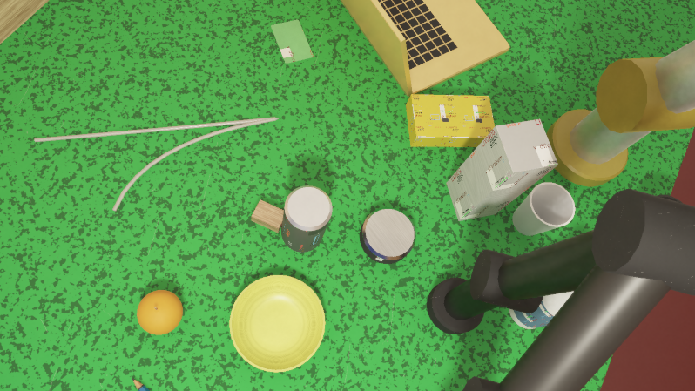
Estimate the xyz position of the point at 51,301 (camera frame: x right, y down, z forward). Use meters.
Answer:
(-0.419, 0.151, 0.745)

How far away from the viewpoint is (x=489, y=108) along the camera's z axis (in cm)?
93.2

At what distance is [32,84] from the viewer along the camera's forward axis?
85.7cm

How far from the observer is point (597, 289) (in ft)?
1.313

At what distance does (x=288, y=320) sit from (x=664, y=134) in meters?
0.782

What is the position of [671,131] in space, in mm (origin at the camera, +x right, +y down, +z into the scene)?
(611, -122, 1023)

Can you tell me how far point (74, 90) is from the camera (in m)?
0.865

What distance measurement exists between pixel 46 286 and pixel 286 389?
1.227 ft

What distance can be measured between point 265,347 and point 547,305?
1.310ft

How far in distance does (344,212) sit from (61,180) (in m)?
0.442

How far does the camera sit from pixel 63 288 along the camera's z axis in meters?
0.754

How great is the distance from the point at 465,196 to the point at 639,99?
27.4 cm

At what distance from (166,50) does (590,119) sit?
0.725 m

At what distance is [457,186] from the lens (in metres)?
0.868

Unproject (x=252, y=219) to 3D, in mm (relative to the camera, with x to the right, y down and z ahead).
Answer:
(-149, 38, 827)

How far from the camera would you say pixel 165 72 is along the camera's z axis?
90.3 cm

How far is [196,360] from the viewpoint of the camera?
29.46 inches

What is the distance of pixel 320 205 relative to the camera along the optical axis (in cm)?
73.0
